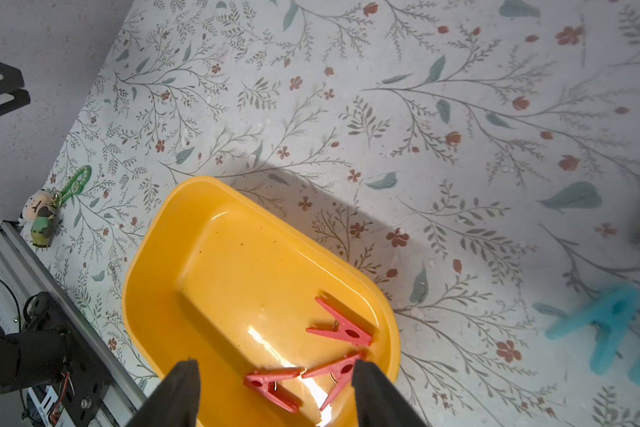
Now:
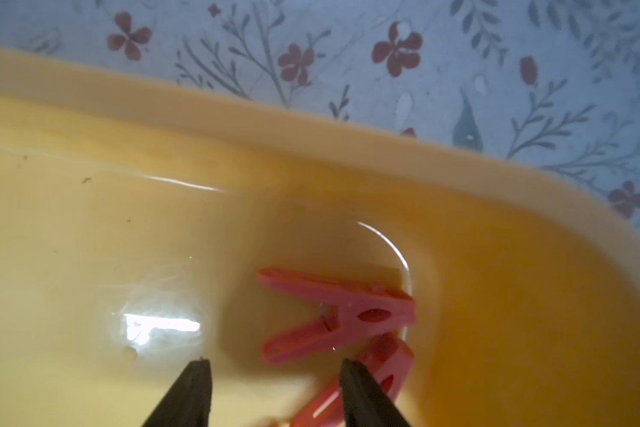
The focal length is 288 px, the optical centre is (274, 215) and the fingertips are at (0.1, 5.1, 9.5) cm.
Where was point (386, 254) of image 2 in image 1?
[363, 310]
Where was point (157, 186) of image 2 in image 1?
[294, 253]
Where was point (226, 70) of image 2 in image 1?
[331, 223]
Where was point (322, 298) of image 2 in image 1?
[335, 317]
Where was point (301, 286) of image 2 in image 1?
[328, 309]
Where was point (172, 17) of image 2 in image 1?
[320, 202]
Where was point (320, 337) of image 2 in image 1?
[329, 332]
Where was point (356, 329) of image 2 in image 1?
[343, 335]
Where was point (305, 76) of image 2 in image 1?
[358, 234]
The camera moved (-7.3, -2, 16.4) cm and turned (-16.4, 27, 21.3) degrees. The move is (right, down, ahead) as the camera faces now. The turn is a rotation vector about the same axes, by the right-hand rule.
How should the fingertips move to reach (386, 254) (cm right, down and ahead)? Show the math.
In image 1: (363, 310)
Lens distortion: small
Corrected for the turn = (363, 310) rotated by (16.4, -27, -21.3) degrees = (237, 212)
Shift in x = 237 - 386 = -149 px
Pixels from centre = 237 - 274 = -37 px
Depth = (focal length · move right - pixels from centre · move ahead) / shift = (288 · (-7.3) - (-37) · 16.4) / (-149) = (-2102.4 - (-606.8)) / (-149) = -1495.6 / (-149) = 10.0 cm
Right of the camera ≈ 3.9 cm
Down from the camera ≈ 1.2 cm
From the fingertips = (right, down, depth) - fingertips = (3.9, 1.2, 10.0) - (0.1, 5.1, 9.5) = (3.8, -3.9, 0.5) cm
Between the fingers? no
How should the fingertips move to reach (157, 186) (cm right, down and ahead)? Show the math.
In image 1: (294, 253)
Lens distortion: small
Corrected for the turn = (294, 253) rotated by (16.4, -27, -21.3) degrees = (151, 186)
Shift in x = 151 - 157 = -6 px, too small to triangulate
Depth by eye ≈ 10.3 cm
Right of the camera = (x - centre x) · depth / focal length = (157 - 274) · 10.3 / 288 = -4.2 cm
Down from the camera = (y - centre y) · depth / focal length = (186 - 215) · 10.3 / 288 = -1.0 cm
From the fingertips = (right, down, depth) - fingertips = (-4.2, -1.0, 10.3) - (0.1, 5.1, 9.5) = (-4.3, -6.1, 0.8) cm
Between the fingers? no
